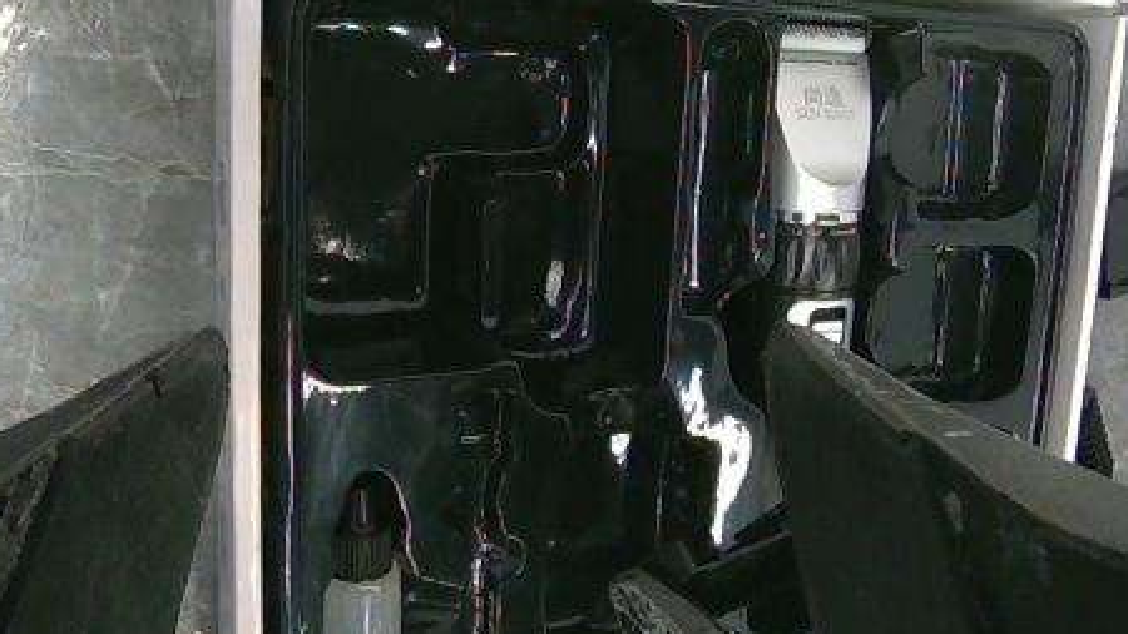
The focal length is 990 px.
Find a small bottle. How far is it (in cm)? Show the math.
Pixel: (367, 585)
Endpoints: (327, 590), (399, 590)
Size in pixels = 399 - 327 = 72 px
True size ~ 1.9 cm
Depth = focal length * true size / size in pixels = 990 * 1.9 / 72 = 26.1 cm
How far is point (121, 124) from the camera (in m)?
0.255
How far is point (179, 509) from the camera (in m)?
0.126
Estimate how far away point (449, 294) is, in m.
0.283
